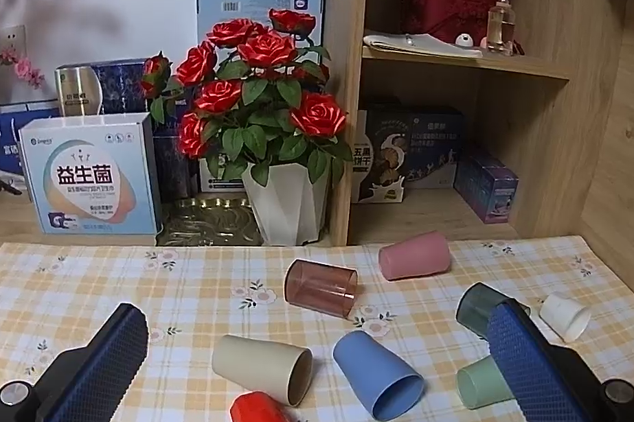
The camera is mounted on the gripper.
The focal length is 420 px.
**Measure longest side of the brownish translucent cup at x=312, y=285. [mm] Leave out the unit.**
102

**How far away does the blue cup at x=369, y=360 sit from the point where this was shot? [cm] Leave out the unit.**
44.3

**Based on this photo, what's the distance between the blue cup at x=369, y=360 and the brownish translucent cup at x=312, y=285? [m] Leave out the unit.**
0.164

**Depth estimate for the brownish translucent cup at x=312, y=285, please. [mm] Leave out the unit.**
583

